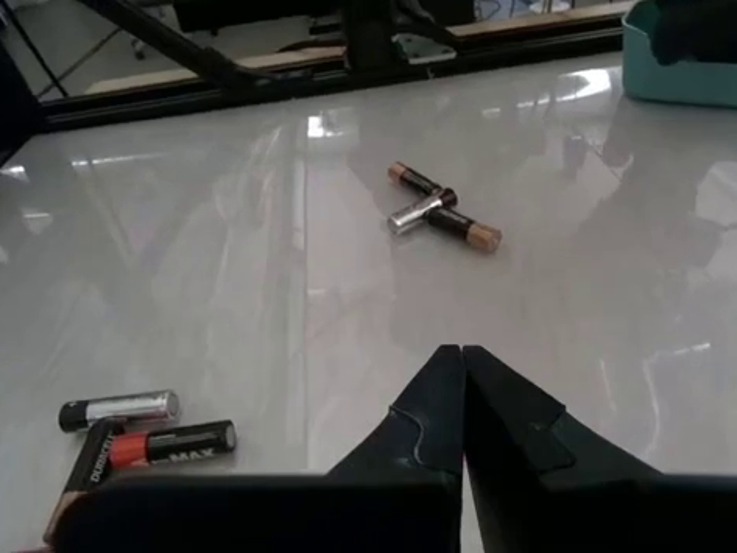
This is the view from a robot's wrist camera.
(1) Of point (585, 419) and point (223, 123), which lies nearer to the camera?
Solution: point (585, 419)
(2) Say the depth of point (256, 243). Report lengths in millimetres. Just the number.
Solution: 338
(3) Need the farther of point (695, 426) and point (630, 47) from the camera.
Solution: point (630, 47)
(4) How far back from point (77, 493) is point (162, 217) along the optical axis, in millimetres? Just the number.
Solution: 176
(5) What's the length of the vector from point (77, 493) to point (585, 419), in millimetres? Just the number.
Solution: 205
(6) What's the spatial distance between point (223, 123) and point (256, 243), in millimetres? Just the number.
Solution: 220
